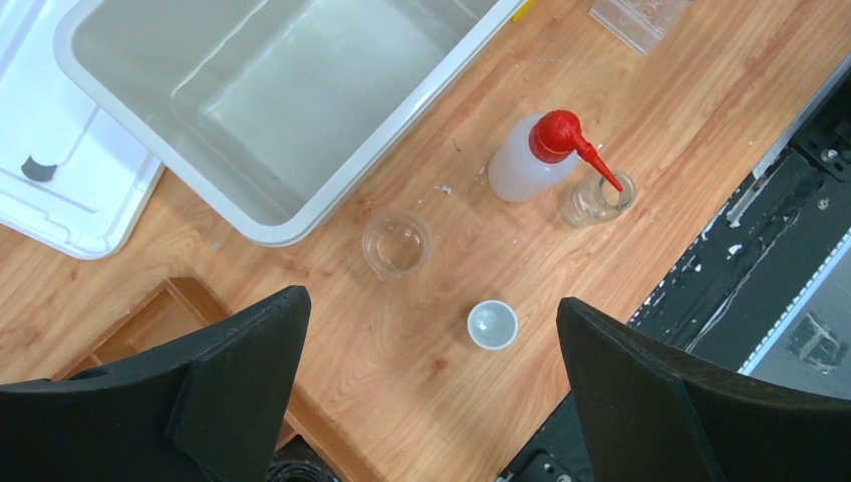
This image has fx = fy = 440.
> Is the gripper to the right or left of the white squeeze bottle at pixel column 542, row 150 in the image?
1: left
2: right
1
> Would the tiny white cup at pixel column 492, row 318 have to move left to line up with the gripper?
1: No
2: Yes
2
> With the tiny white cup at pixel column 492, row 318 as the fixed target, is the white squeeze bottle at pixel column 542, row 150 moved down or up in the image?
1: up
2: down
2
